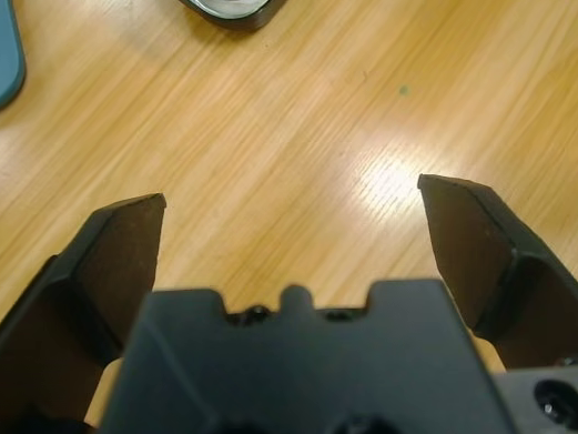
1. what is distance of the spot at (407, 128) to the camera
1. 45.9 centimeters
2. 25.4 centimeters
2
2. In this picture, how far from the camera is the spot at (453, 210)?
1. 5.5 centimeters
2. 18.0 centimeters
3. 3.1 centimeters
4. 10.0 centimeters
4
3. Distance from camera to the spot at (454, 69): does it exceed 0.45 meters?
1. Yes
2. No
2
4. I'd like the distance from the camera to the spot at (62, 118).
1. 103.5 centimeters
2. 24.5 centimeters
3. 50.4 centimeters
2
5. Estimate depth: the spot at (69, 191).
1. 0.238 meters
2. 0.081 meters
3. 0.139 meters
1
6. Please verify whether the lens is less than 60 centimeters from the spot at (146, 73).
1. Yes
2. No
1
